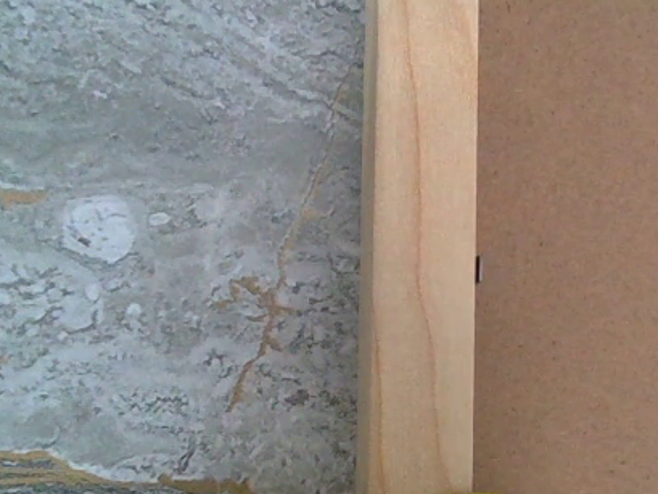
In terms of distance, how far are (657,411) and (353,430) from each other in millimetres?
53

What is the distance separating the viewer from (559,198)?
0.10m

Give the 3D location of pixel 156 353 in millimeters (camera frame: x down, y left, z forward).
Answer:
(16, 26, 99)

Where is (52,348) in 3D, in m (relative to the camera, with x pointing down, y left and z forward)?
(0.015, 0.041, 0.098)

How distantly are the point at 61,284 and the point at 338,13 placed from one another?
0.06m

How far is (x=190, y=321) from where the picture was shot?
0.10 meters

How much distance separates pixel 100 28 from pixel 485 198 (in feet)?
0.21

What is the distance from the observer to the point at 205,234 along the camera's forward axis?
0.334 ft

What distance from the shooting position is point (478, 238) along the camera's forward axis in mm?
104

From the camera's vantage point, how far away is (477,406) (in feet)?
0.33

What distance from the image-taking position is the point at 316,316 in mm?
102

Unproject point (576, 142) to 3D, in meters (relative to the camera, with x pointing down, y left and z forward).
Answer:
(-0.018, -0.043, 0.107)

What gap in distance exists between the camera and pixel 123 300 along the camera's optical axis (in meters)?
0.10

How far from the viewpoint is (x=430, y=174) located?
0.09 meters

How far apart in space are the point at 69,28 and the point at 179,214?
0.106ft

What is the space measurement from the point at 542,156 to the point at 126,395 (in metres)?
0.08

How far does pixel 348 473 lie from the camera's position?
0.10m

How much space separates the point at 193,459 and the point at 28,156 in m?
0.05
